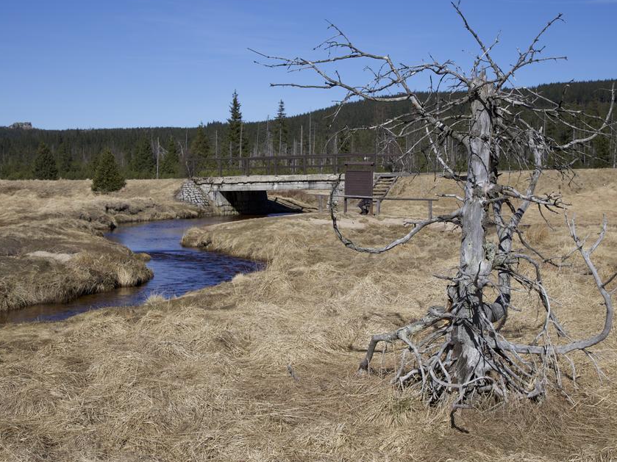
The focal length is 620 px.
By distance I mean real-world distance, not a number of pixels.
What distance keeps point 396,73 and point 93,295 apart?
37.0 ft

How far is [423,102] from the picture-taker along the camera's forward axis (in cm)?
615

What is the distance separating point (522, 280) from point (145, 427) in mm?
4174

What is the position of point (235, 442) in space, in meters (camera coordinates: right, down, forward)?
(-0.65, 1.88, 5.53)

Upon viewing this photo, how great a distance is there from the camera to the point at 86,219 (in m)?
32.2

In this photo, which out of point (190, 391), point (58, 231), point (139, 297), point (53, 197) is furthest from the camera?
point (53, 197)

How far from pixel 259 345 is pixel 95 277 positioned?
8.74m

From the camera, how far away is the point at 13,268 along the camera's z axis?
1493cm

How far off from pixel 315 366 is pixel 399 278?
19.0ft

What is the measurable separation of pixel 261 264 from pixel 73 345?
1128 cm

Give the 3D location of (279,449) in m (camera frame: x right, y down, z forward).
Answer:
(-0.25, 1.92, 5.44)

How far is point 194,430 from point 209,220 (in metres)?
32.0

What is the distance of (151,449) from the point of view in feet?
18.0

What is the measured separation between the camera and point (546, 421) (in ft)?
19.6

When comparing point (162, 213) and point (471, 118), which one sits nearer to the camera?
point (471, 118)

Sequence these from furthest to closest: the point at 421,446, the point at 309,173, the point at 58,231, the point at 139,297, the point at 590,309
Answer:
1. the point at 309,173
2. the point at 58,231
3. the point at 139,297
4. the point at 590,309
5. the point at 421,446

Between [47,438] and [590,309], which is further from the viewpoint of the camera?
[590,309]

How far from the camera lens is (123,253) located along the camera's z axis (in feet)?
61.0

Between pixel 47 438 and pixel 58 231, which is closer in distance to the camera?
pixel 47 438

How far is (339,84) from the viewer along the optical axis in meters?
6.03

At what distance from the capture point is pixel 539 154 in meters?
6.28

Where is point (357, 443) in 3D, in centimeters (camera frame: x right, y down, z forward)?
(44, 191, 560)

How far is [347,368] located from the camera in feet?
25.0
